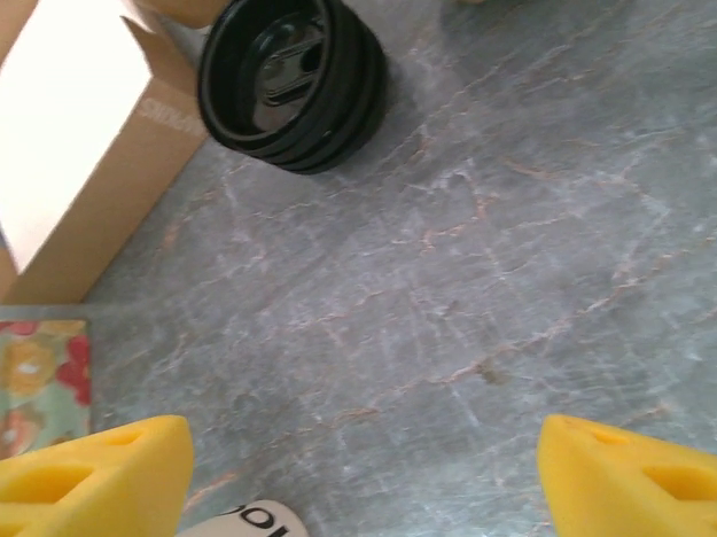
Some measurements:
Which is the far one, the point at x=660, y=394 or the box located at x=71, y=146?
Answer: The box located at x=71, y=146.
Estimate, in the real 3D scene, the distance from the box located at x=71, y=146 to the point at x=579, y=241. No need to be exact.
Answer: 35 cm.
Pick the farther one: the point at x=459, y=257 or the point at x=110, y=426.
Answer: The point at x=110, y=426.
